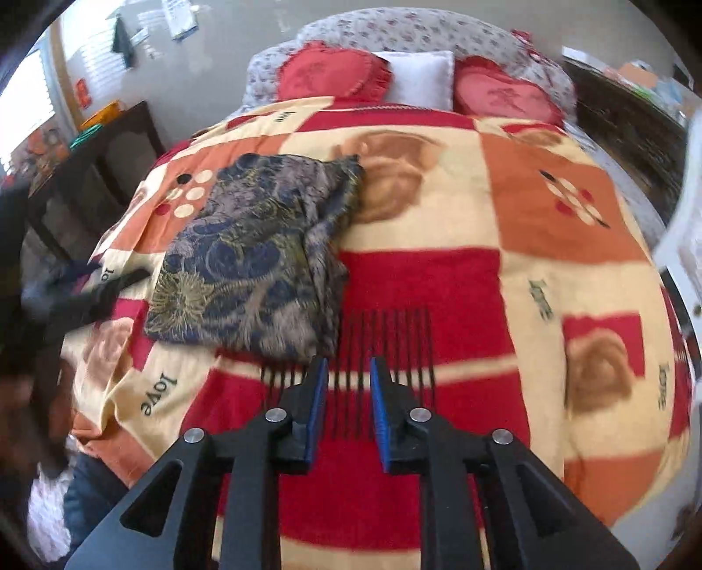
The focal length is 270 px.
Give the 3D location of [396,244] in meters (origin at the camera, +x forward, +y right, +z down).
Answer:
(0.265, 0.045, -0.049)

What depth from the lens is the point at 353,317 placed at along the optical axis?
22.9 cm

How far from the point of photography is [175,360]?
0.220m

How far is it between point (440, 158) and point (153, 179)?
591mm

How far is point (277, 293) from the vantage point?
0.216 metres

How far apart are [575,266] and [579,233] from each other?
0.056 meters

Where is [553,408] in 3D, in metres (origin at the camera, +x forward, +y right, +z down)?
(0.170, 0.176, 0.101)

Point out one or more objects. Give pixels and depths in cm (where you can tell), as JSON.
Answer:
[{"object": "small garment", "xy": [259, 263]}, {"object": "red cushions", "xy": [334, 73], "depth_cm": 60.9}]

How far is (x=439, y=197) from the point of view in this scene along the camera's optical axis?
0.286 meters

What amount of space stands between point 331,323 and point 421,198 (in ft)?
0.580

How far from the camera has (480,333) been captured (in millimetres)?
210

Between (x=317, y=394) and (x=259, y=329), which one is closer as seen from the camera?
(x=317, y=394)

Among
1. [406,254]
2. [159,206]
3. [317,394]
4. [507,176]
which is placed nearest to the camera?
[317,394]

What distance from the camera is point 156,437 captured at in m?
0.179

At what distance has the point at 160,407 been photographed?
197mm

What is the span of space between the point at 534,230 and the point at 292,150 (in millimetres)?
362

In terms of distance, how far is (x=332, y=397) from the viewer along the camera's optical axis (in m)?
0.193

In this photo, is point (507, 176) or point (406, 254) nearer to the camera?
point (406, 254)
